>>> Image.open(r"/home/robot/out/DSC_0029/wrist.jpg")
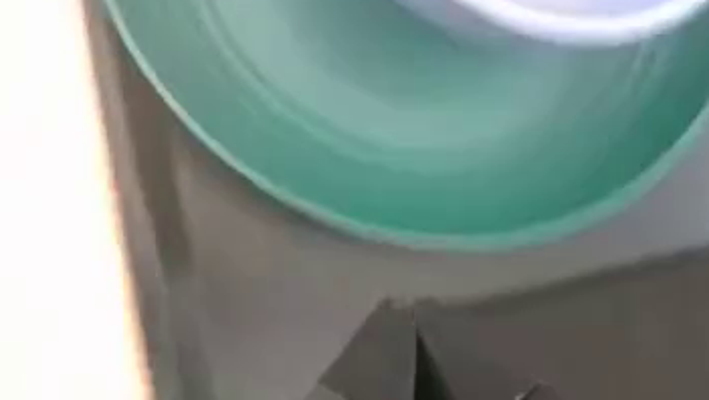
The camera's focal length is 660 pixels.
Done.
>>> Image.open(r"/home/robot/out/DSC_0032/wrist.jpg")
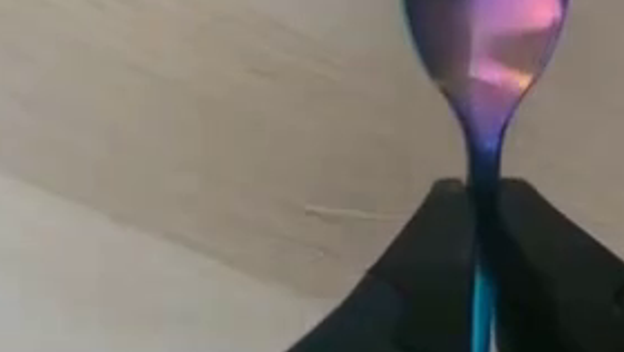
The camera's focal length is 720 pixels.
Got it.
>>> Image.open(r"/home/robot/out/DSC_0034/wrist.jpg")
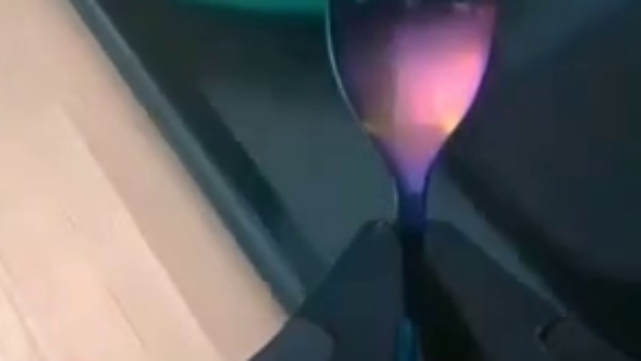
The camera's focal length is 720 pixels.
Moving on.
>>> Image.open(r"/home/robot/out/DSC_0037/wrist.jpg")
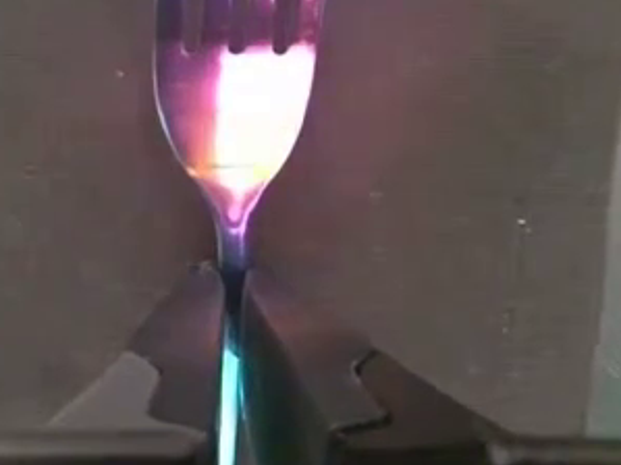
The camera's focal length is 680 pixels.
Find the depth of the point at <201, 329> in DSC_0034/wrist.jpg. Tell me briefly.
Roughly 0.221 metres from the viewpoint.

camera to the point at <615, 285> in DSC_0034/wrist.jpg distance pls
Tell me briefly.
It's 0.221 metres away.

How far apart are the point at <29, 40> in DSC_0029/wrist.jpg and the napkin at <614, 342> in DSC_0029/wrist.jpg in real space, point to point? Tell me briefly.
I'd say 0.248 metres.

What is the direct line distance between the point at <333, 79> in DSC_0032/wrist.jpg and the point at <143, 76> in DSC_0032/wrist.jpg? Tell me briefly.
0.031 metres

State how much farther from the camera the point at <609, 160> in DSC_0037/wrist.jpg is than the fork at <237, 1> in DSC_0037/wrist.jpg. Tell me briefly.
It's 0.021 metres farther away.

